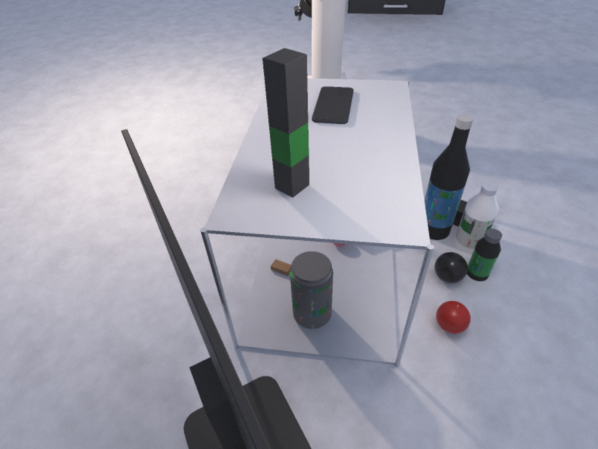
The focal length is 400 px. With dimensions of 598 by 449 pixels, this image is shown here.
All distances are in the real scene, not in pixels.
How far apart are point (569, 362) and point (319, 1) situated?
36.01 inches

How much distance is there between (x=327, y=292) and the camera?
0.708 m

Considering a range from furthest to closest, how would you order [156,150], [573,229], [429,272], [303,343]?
1. [156,150]
2. [573,229]
3. [429,272]
4. [303,343]

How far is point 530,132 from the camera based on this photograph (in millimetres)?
1274

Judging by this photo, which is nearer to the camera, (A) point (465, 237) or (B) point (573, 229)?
(A) point (465, 237)

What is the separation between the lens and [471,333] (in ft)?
2.510

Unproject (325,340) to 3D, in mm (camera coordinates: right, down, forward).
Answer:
(51, 223, 757)

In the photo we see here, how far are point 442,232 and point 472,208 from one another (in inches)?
4.18

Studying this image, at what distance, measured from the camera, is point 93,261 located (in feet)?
3.067

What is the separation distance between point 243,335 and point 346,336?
200mm

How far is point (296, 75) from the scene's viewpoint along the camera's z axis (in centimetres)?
47.3

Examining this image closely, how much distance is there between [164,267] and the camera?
914 mm

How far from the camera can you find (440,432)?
25.15 inches

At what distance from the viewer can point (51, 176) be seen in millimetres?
1191

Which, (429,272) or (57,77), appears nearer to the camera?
(429,272)

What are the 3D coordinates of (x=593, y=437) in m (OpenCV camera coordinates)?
(0.466, 0.337, 0.626)

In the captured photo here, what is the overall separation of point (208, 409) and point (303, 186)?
32.5cm

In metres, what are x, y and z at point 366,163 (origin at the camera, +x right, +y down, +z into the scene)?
(0.110, -0.099, 0.643)

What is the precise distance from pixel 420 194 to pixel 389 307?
310 millimetres

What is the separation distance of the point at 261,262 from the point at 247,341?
0.201 metres

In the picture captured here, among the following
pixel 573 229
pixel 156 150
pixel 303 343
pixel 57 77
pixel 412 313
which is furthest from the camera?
pixel 57 77

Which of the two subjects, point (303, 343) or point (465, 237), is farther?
point (465, 237)

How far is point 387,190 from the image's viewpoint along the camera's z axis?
59.1 centimetres
